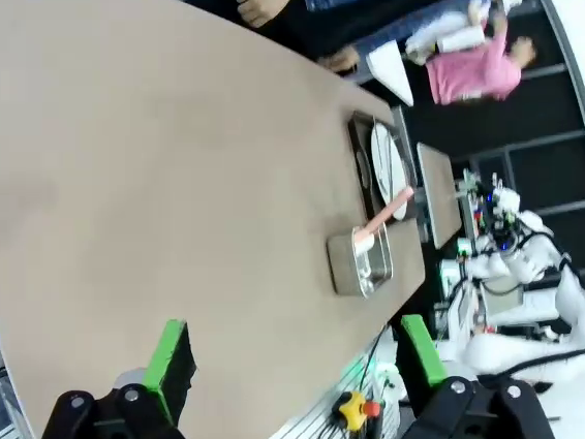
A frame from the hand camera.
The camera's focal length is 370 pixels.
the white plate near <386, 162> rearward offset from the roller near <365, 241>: 30.1 cm
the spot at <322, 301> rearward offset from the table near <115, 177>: 28.0 cm
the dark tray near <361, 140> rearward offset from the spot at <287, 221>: 31.6 cm
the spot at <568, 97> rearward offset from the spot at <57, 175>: 297.6 cm
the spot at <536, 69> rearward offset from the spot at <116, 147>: 310.7 cm
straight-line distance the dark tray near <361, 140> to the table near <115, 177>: 65.9 cm
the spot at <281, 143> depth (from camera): 58.4 cm
